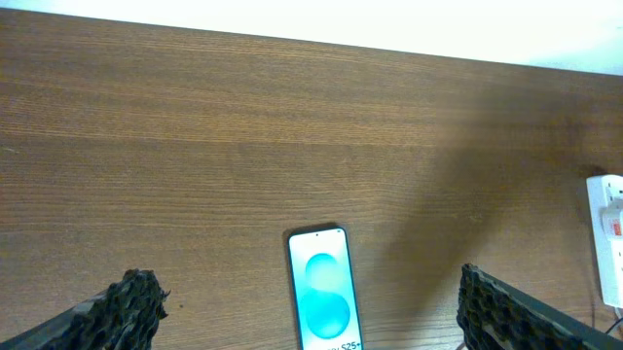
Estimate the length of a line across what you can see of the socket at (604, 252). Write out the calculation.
True size: about 20.4 cm
Edge pixels: (604, 175), (604, 302)
Size in pixels = 302 - 175 = 127 px
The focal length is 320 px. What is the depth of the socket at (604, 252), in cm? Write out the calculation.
Depth = focal length * true size / size in pixels = 320 * 20.4 / 127 = 51.4 cm
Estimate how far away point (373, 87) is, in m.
0.457
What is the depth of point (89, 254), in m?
0.341
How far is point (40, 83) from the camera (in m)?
0.354
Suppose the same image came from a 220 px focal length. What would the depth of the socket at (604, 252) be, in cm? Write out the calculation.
Depth = focal length * true size / size in pixels = 220 * 20.4 / 127 = 35.3 cm
